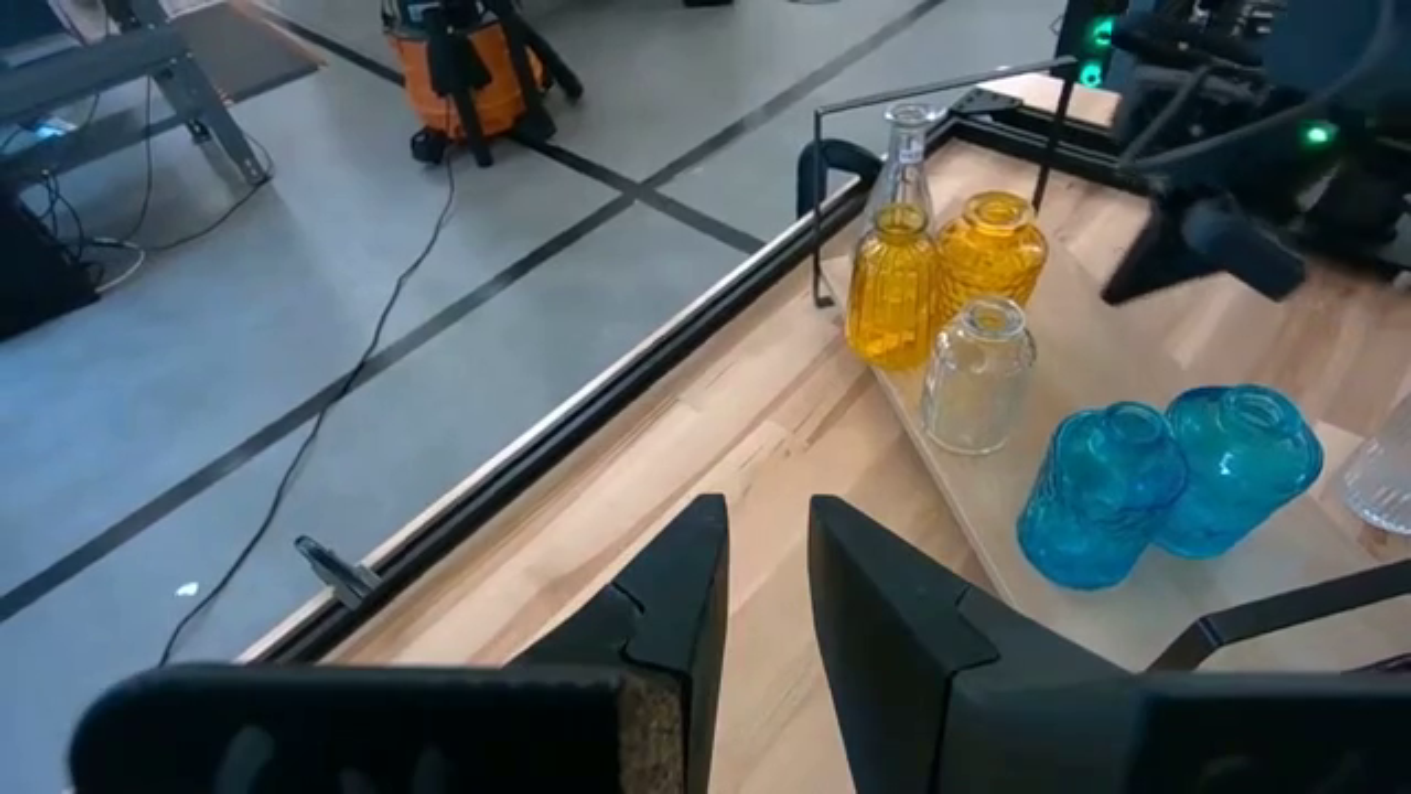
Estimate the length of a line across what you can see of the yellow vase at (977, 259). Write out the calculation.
Real size: about 6.7 cm
Edge pixels: (940, 259), (1046, 259)
Size in the image = 1046 - 940 = 106 px
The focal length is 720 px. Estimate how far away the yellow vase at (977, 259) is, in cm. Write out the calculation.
Depth = focal length * real size / size in the image = 720 * 6.7 / 106 = 45.5 cm
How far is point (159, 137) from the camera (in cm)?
286.5
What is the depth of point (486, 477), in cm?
52.4
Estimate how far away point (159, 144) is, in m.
2.843
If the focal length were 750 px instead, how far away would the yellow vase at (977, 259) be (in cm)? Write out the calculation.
Depth = focal length * real size / size in the image = 750 * 6.7 / 106 = 47.4 cm
